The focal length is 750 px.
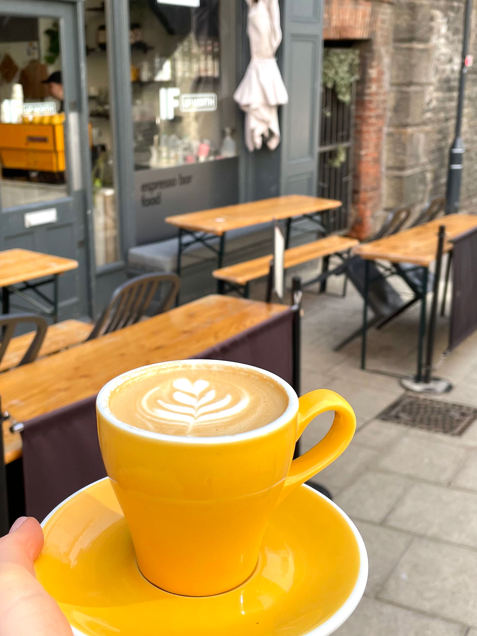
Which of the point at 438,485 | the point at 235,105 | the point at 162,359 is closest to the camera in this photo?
the point at 162,359

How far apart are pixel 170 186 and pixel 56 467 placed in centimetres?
507

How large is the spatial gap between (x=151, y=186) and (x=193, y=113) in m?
0.96

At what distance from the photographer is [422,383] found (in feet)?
17.5

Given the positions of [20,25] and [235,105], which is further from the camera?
[235,105]

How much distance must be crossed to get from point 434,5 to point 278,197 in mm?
4041

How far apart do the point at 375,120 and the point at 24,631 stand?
9232mm

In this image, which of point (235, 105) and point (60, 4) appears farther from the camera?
point (235, 105)

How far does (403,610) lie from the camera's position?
298 cm

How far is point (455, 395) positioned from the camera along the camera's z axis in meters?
5.13

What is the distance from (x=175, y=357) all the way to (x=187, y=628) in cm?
202

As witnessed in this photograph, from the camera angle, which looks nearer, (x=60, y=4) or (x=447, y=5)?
(x=60, y=4)

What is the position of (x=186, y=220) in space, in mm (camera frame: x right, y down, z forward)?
(-431, -813, 6200)

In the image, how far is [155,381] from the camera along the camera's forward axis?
0.90 meters

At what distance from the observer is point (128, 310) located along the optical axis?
390 centimetres

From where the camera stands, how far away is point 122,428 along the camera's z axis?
778 mm

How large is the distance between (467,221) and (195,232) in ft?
8.05

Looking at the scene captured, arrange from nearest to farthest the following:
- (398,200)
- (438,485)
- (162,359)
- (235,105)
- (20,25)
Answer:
(162,359)
(438,485)
(20,25)
(235,105)
(398,200)

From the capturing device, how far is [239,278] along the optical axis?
526 cm

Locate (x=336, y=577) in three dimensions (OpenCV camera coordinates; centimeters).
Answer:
(11, 28, 83)

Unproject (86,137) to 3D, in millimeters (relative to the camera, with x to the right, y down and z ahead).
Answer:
(-1234, -1462, 5970)

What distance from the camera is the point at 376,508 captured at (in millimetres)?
3725

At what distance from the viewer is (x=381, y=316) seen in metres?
6.22
